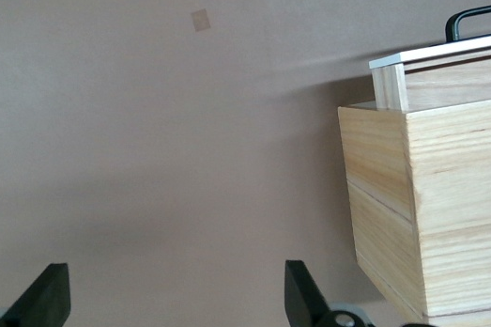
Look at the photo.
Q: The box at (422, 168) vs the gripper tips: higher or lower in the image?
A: higher
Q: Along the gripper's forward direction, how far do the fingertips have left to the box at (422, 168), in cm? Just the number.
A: 19.5
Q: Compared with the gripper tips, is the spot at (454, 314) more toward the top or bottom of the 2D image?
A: bottom
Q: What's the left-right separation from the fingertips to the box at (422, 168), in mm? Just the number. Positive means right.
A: +229
